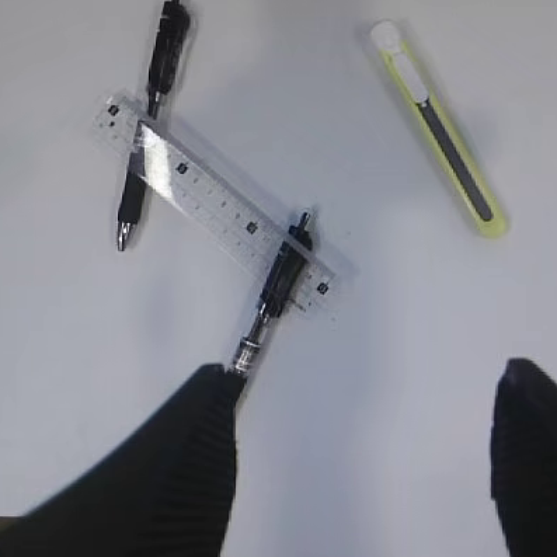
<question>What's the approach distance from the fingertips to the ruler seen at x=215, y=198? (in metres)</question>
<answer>0.246</answer>
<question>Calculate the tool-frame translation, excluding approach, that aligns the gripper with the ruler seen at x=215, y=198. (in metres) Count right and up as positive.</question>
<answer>(-0.071, -0.060)</answer>
